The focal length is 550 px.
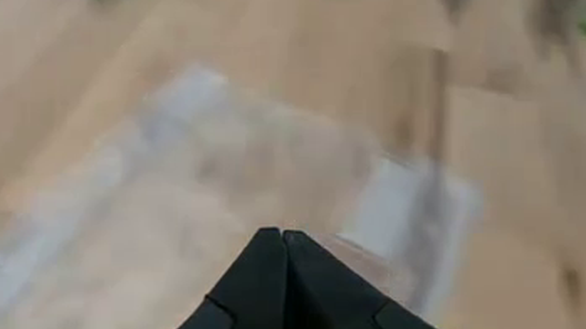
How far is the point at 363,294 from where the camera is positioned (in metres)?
0.08

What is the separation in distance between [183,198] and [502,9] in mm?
256

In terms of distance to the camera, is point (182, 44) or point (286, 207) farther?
point (182, 44)

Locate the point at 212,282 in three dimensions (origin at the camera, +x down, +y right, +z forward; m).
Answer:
(0.044, -0.030, 0.200)

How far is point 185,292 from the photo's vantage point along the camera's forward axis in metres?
0.20

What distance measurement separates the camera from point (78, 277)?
0.20 meters

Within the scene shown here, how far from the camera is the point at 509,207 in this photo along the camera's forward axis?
0.806 ft

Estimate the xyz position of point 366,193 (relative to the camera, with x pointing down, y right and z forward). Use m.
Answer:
(0.013, 0.031, 0.241)

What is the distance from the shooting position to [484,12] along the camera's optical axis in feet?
1.19

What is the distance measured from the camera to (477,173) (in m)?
0.26

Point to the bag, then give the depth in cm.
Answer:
(195,202), 22.6 cm

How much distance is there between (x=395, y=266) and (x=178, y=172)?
0.325 ft

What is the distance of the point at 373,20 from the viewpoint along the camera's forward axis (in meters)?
0.34

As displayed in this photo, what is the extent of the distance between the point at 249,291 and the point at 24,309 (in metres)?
0.14

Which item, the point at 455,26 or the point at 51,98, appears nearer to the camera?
the point at 51,98

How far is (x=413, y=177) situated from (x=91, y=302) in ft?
0.48

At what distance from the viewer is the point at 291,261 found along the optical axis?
0.289 ft

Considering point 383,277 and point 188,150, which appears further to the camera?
point 188,150
